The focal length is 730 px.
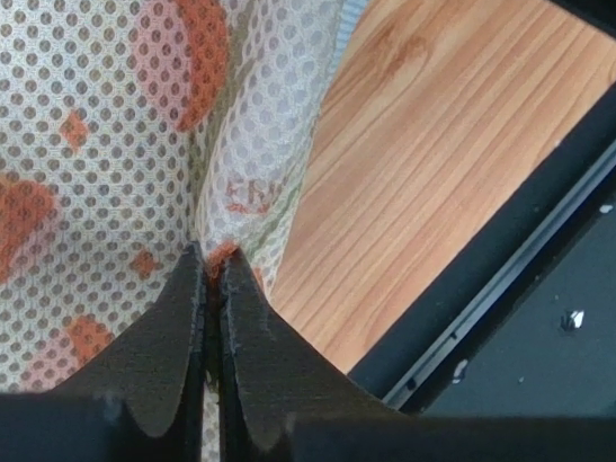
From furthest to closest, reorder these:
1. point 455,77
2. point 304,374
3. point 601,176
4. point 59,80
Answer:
point 601,176 > point 455,77 > point 59,80 > point 304,374

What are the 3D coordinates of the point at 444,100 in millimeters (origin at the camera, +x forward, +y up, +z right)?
(232, 41, 41)

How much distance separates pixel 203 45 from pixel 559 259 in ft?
0.535

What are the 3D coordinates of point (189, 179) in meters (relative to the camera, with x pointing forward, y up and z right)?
(0.142, 0.010, -0.024)

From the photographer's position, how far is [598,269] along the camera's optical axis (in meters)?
0.258

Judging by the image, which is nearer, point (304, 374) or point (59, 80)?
point (304, 374)

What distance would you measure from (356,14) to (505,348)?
153 millimetres

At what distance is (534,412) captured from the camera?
26.2 centimetres

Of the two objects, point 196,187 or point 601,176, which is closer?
point 196,187

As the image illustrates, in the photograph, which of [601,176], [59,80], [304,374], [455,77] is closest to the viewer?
[304,374]

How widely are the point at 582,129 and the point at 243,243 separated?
0.505 feet

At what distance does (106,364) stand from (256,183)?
2.20 inches

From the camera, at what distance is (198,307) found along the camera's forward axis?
0.111 meters

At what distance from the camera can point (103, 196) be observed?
138mm

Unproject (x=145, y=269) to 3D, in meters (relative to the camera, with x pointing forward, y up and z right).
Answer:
(0.145, -0.008, -0.033)

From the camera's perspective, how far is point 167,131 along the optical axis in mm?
138

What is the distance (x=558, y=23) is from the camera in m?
0.236

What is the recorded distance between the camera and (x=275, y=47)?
131mm

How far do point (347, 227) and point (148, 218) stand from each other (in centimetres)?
10.0

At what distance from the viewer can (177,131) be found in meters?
0.139

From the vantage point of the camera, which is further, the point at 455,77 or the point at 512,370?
the point at 512,370

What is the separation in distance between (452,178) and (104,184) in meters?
0.132

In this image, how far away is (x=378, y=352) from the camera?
0.246m
